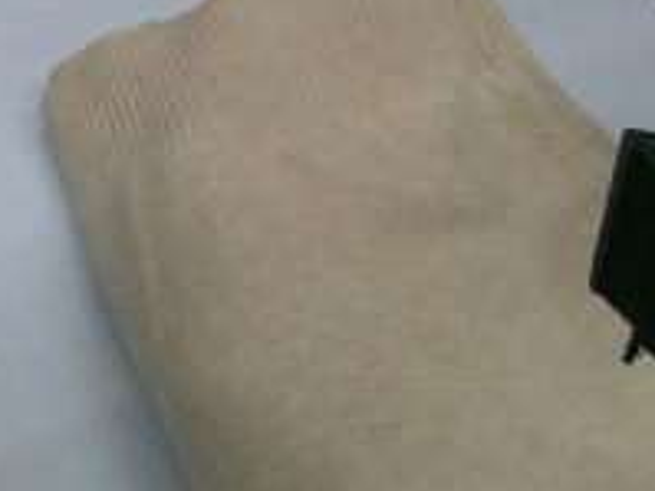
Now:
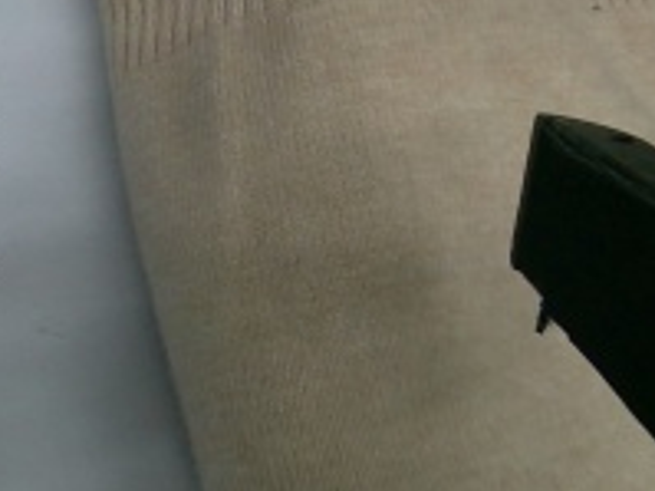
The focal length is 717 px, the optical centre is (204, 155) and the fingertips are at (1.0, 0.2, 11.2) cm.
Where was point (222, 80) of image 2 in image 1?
[133, 209]
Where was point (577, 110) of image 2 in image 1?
[344, 175]
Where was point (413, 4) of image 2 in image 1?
[227, 141]
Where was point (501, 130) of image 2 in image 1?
[292, 197]
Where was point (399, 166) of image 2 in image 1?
[231, 228]
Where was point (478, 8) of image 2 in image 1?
[268, 133]
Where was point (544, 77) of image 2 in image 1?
[317, 161]
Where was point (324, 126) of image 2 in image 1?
[187, 218]
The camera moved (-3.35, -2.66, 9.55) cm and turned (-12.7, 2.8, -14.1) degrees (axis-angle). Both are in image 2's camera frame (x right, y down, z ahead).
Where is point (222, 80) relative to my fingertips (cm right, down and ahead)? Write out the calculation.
In image 1: (133, 209)
Lens distortion: small
With the camera's turn undone = (133, 209) rotated by (12.7, -2.8, 14.1) degrees = (105, 27)
Parallax in x = 105 - 222 = -117 px
Pixels from centre = 105 - 204 = -99 px
Depth = (focal length * move right - pixels from centre * move ahead) / parallax = (717 * (-3.35) - (-99) * 9.55) / (-117) = (-2401.95 - (-945.45)) / (-117) = -1456.5 / (-117) = 12.4 cm
Right of the camera = (x - centre x) * depth / focal length = (222 - 204) * 12.4 / 717 = 0.3 cm
Down from the camera = (y - centre y) * depth / focal length = (80 - 155) * 12.4 / 717 = -1.3 cm
Offset = (right, down, depth) - fingertips = (0.3, -1.3, 12.4) - (1.0, 0.2, 11.2) = (-0.7, -1.5, 1.2) cm
If I closed now, would that point be between the fingertips? no
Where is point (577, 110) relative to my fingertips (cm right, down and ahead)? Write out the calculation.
In image 1: (344, 175)
Lens distortion: small
With the camera's turn undone = (344, 175) rotated by (12.7, -2.8, 14.1) degrees = (320, 46)
Parallax in x = 320 - 577 = -257 px
Pixels from centre = 320 - 204 = 116 px
Depth = (focal length * move right - pixels from centre * move ahead) / parallax = (717 * (-3.35) - 116 * 9.55) / (-257) = (-2401.95 - 1107.8) / (-257) = -3509.75 / (-257) = 13.7 cm
Right of the camera = (x - centre x) * depth / focal length = (577 - 204) * 13.7 / 717 = 7.1 cm
Down from the camera = (y - centre y) * depth / focal length = (110 - 155) * 13.7 / 717 = -0.9 cm
Offset = (right, down, depth) - fingertips = (7.1, -0.9, 13.7) - (1.0, 0.2, 11.2) = (6.1, -1.1, 2.5) cm
If I closed now, would that point be between the fingertips? no
